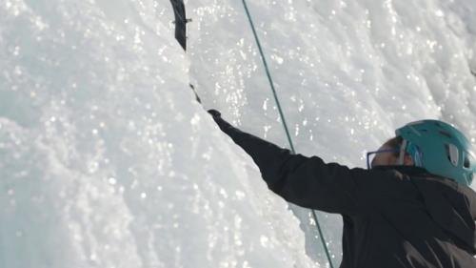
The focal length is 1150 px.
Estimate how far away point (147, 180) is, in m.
2.609
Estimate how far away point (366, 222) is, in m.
3.128
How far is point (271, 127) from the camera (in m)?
3.685
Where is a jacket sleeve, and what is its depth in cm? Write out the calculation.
Location: (303, 175)
Opposite edges: (213, 118), (366, 206)
Span in the image = √((366 − 213)² + (206 − 118)²) = 177 px
Actual span ≈ 49.2 cm
Distance = focal length × actual span / span in the image = 1150 × 49.2 / 177 = 319.7 cm
